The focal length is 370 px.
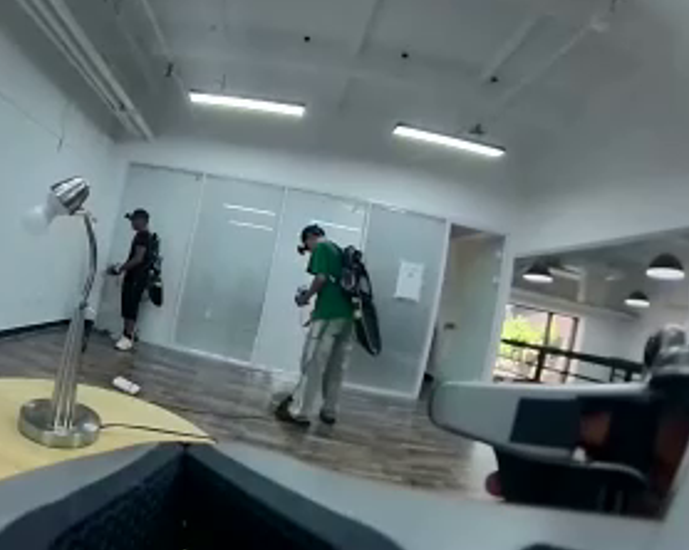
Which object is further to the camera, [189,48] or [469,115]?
[469,115]

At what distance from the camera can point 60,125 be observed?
2858 millimetres

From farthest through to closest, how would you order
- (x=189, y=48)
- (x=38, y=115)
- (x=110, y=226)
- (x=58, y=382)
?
(x=110, y=226) → (x=189, y=48) → (x=38, y=115) → (x=58, y=382)

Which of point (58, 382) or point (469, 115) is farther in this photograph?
point (469, 115)

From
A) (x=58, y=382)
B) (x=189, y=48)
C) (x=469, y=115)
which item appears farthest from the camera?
(x=469, y=115)

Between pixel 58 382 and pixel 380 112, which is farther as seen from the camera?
pixel 380 112

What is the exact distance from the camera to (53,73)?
99.63 inches

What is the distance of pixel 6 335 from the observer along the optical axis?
8.253 feet

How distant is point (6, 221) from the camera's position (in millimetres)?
2288

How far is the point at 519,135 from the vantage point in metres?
5.264

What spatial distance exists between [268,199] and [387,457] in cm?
330.3

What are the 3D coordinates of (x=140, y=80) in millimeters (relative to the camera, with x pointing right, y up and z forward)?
(-2560, 2712, 4141)

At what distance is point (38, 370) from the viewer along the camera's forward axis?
7.128 ft

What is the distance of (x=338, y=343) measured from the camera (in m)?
3.320

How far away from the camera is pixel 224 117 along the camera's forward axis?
4683 mm

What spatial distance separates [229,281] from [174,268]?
0.740 metres

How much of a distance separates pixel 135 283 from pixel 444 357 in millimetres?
4544

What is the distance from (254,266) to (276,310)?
24.96 inches

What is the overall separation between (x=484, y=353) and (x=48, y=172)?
5.848 m

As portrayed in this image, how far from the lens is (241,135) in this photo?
472.6cm

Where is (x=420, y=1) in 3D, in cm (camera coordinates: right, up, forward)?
(91.3, 253.1, 328.9)

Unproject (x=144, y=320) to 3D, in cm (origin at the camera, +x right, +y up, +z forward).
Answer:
(-250.2, -63.6, 432.2)

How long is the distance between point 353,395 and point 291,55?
3959 mm
